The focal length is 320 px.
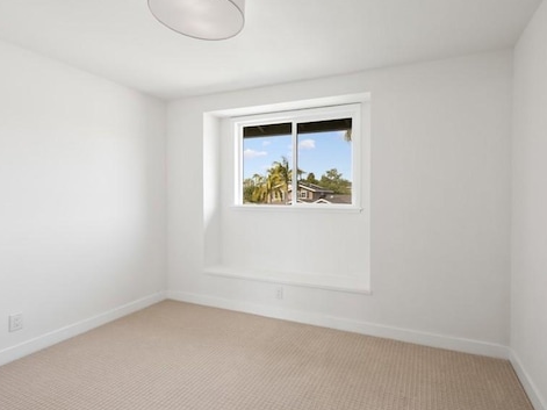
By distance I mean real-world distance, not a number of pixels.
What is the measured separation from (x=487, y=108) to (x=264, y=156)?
2.38 m

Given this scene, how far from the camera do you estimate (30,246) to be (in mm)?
2709

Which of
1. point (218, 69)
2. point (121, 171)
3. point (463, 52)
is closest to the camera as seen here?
point (463, 52)

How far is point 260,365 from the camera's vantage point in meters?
2.41

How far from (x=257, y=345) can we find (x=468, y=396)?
1594 mm

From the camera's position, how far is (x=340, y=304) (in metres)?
2.99

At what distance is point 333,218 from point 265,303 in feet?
3.84

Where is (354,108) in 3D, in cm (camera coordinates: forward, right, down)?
(326, 87, -102)

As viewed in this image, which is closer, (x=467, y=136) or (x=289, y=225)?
(x=467, y=136)

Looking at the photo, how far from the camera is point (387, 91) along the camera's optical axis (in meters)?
2.73

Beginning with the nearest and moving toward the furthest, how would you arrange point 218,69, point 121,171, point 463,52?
point 463,52, point 218,69, point 121,171

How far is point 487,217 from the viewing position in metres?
2.37

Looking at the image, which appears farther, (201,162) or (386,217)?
(201,162)

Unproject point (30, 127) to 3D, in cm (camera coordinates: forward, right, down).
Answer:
(269, -190, -62)

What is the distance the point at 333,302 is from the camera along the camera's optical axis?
302 centimetres

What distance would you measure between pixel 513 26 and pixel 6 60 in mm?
3618

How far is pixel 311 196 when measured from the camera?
11.8ft

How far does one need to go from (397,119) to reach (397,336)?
191cm

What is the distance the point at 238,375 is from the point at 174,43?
8.12 ft

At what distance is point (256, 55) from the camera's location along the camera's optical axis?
2576mm

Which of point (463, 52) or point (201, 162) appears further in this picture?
point (201, 162)

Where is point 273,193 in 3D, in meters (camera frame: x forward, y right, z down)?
(3.84, 0.02, -0.14)

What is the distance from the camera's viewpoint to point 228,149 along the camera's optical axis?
4.02 meters
